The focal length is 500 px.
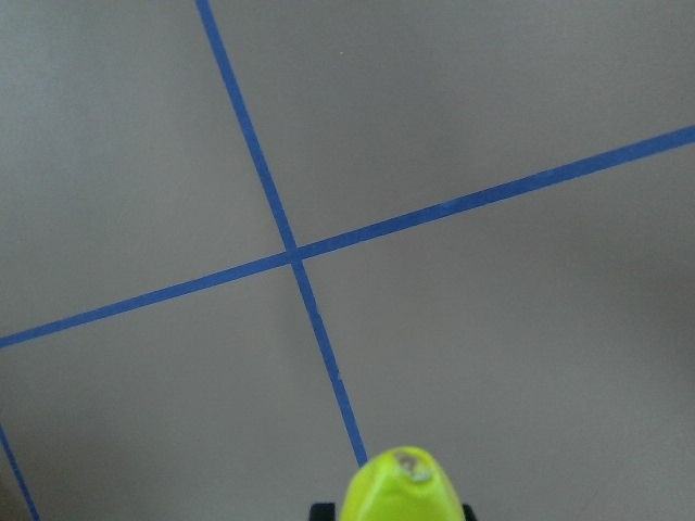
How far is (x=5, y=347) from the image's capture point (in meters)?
0.51

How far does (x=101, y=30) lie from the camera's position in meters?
0.40

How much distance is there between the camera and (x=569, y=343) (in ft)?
1.12

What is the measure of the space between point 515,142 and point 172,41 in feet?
0.88

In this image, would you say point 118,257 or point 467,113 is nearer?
point 467,113

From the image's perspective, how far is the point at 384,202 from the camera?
1.185 ft

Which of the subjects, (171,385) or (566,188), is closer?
(566,188)

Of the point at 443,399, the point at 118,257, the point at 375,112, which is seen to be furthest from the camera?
the point at 118,257

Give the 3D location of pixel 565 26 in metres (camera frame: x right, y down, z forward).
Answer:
(0.133, -0.143, 0.306)

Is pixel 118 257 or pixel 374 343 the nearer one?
pixel 374 343

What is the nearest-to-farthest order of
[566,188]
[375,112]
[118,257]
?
[566,188] < [375,112] < [118,257]

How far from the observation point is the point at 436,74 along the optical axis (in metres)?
0.33

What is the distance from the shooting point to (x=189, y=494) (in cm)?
47.1

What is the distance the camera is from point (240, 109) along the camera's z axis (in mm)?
380

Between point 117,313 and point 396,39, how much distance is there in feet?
1.09

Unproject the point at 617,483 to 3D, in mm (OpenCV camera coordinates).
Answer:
(190, 158, 351)

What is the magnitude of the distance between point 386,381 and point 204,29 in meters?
0.30

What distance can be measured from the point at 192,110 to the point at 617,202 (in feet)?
1.02

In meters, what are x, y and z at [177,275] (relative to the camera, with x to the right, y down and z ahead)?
(-0.145, 0.014, 0.426)

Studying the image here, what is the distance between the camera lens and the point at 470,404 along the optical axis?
37.2 cm

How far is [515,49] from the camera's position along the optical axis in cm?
31.7

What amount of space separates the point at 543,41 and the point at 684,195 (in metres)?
0.13

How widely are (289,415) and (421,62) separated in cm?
29.3
